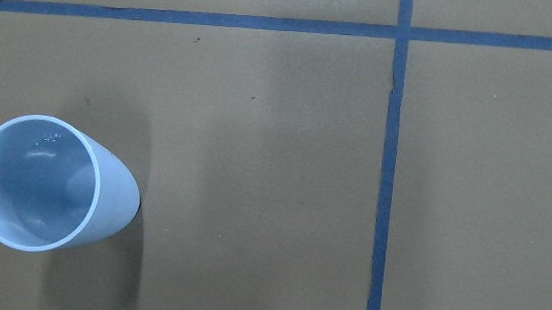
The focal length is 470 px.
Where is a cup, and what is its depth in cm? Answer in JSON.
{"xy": [49, 189], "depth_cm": 33.3}
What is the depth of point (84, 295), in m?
0.369
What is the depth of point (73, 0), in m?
0.378
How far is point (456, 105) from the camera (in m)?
0.351
